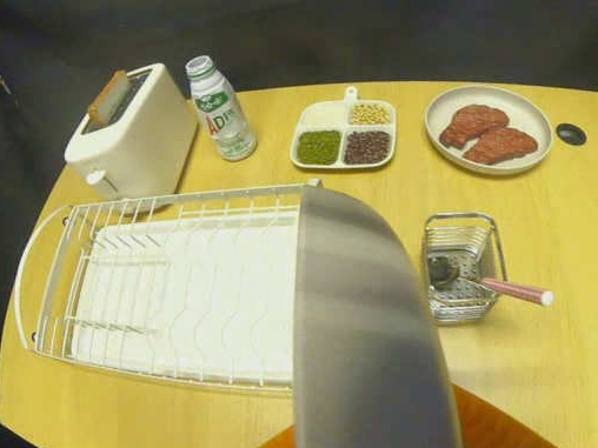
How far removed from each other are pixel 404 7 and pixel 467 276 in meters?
0.533

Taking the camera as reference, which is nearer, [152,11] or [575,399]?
[575,399]

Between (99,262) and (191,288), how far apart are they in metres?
0.191

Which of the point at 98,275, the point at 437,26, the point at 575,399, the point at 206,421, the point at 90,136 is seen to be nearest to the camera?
the point at 575,399

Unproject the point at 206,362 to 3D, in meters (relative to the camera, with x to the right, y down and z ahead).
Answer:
(-0.118, 0.181, 0.421)

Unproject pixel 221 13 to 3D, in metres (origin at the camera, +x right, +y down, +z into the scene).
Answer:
(-0.172, -0.431, 0.596)

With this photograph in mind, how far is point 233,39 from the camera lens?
0.648 m

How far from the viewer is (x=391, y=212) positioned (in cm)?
48.3

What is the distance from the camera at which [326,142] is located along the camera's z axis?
0.559m

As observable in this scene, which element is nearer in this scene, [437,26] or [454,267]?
[454,267]

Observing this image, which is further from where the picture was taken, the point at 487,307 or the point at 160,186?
the point at 160,186

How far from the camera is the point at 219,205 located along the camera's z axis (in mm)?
543

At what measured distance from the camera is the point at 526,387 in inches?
12.48

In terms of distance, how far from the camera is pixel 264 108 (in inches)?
26.15

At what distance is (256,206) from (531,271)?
0.368m

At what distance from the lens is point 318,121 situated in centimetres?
59.1

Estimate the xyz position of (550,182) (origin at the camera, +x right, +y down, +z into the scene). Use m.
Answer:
(0.343, -0.072, 0.451)

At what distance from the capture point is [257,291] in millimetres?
453

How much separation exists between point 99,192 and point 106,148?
0.091m

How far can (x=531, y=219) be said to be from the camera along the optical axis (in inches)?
16.83

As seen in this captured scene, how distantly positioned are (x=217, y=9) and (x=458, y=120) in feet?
1.598

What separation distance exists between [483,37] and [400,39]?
155 mm

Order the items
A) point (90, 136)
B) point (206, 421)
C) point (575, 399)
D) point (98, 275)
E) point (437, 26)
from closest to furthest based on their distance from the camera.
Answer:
point (575, 399) → point (206, 421) → point (90, 136) → point (98, 275) → point (437, 26)
